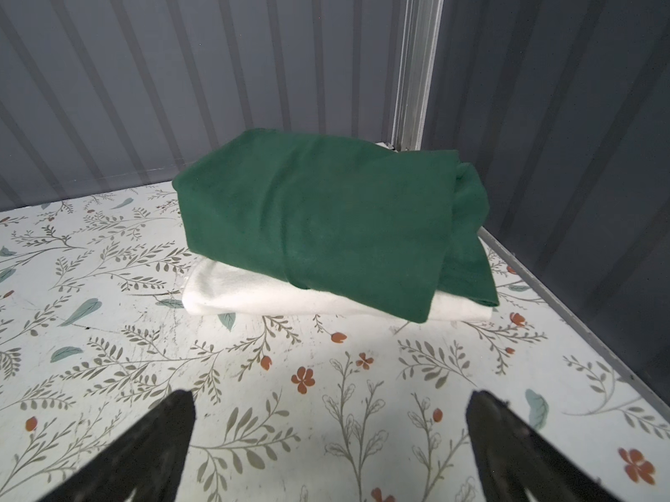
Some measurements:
**Question:** Compared with the spot at (349, 242), is the spot at (76, 109) closer to the camera?
**Answer:** Nope.

**Question:** Find which of the spot at (4, 426) and the spot at (277, 100) lies farther from the camera. Answer in a sentence.
**Answer:** The spot at (277, 100) is further.

**Question:** Along the viewing direction, how far away is the spot at (85, 165)? Round it. Answer in a sentence.
**Answer:** The spot at (85, 165) sits about 39 centimeters away.

**Question:** distance from camera to the spot at (322, 226)? Round it. Tell me briefly.
**Answer:** Looks like 20 centimeters.

